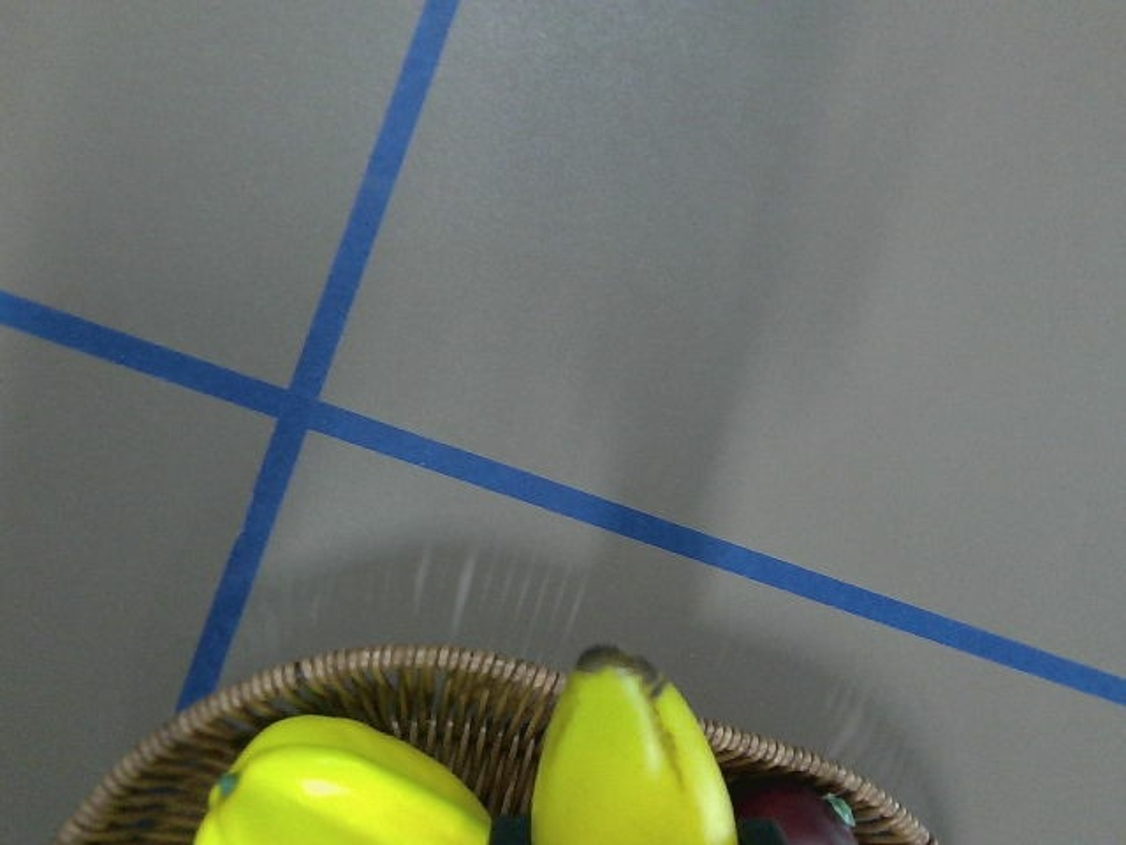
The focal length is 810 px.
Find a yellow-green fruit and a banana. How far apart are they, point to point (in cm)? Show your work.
Yellow-green fruit: at (319, 778), depth ≈ 22.3 cm
Banana: at (627, 775), depth ≈ 18.0 cm
Difference in the image plane ≈ 8.4 cm
Depth difference = 22.3 − 18.0 = 4.3 cm
Straight-line distance = √(difference in the image plane² + depth difference²) = √(8.4² + 4.3²) = 9.4 cm
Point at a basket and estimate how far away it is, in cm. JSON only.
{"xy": [475, 708], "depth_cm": 26.4}
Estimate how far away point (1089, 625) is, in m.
0.313
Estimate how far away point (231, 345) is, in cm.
26.5
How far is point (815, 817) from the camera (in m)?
0.249
